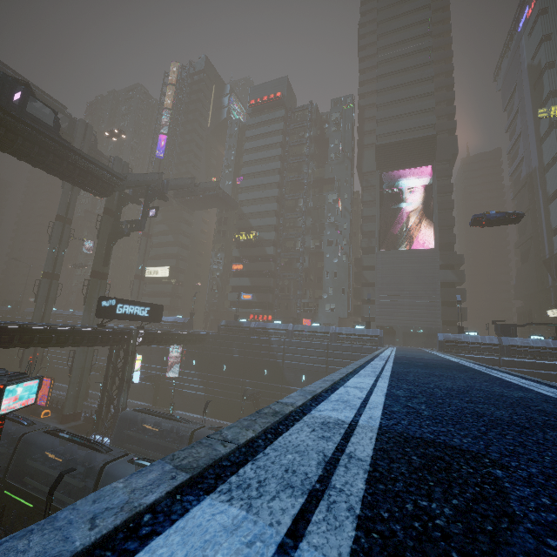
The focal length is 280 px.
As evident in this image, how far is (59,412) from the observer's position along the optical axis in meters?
37.2

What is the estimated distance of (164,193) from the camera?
40250mm

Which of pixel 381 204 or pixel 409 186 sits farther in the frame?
pixel 381 204

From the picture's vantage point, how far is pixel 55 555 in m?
0.92

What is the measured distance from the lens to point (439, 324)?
4109 centimetres

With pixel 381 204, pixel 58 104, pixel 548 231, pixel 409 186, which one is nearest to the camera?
pixel 58 104

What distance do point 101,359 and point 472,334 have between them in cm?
5839

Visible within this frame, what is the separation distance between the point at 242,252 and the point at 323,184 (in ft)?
70.2

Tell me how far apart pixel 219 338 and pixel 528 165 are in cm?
6977

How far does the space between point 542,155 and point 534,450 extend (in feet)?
237

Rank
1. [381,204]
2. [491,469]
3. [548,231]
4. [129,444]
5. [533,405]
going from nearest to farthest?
1. [491,469]
2. [533,405]
3. [129,444]
4. [548,231]
5. [381,204]

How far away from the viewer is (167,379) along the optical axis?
44.4 m

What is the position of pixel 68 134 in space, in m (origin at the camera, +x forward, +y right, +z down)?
(45.44, -34.29, -23.50)

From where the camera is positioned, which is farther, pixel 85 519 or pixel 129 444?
pixel 129 444

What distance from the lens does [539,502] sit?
150 cm

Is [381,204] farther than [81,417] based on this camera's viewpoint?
Yes

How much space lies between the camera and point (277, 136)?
57.8 metres

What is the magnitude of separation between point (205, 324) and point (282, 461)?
59.7 metres

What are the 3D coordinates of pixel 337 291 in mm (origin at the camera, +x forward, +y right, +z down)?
(49438, 10428, 2395)

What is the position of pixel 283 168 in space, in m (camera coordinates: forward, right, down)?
(57.59, 0.99, -22.77)

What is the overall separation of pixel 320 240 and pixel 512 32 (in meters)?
68.1

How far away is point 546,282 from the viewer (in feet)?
165

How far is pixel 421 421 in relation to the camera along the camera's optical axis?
2.87 meters
